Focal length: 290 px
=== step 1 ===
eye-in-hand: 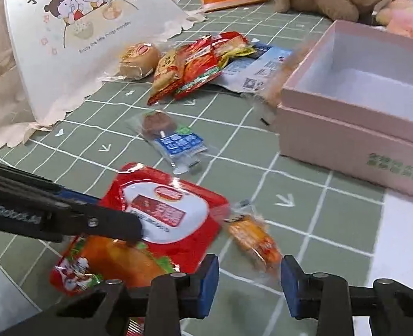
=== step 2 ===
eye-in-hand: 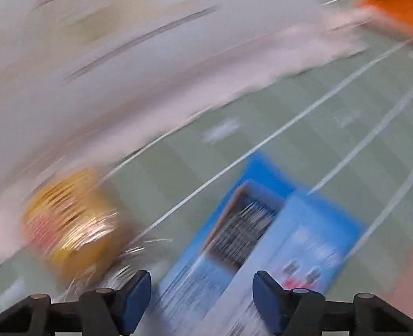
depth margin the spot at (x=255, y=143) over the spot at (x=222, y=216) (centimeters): 3
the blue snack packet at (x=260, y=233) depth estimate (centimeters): 18
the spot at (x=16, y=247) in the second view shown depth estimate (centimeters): 19
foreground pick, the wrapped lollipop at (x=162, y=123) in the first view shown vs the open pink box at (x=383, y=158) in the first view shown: open pink box
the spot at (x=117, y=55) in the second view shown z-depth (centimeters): 20
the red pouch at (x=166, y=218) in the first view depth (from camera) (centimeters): 21
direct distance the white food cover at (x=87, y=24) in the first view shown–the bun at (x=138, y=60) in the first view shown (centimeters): 16
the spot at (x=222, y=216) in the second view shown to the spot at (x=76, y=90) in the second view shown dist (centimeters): 14
